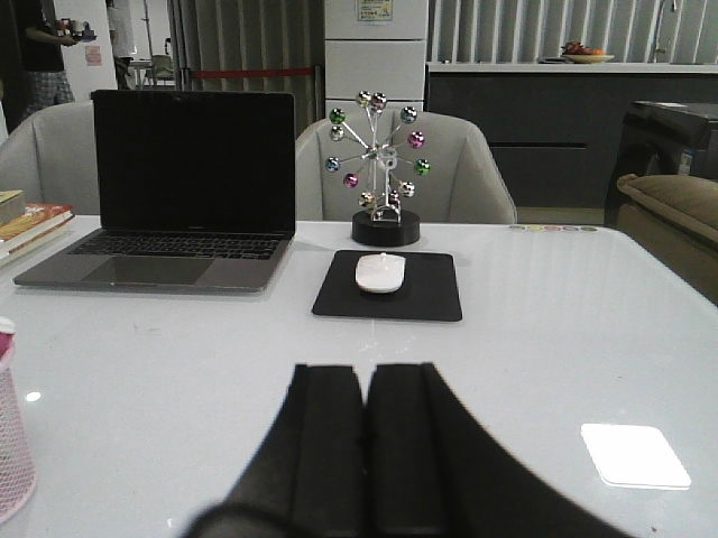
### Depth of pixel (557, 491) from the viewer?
0.082 metres.

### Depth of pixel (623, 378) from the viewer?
0.485 metres.

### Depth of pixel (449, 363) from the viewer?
0.506 metres.

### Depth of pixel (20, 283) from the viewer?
0.662 metres.

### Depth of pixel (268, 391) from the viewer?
0.465 metres.

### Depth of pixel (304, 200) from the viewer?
1.012 metres.

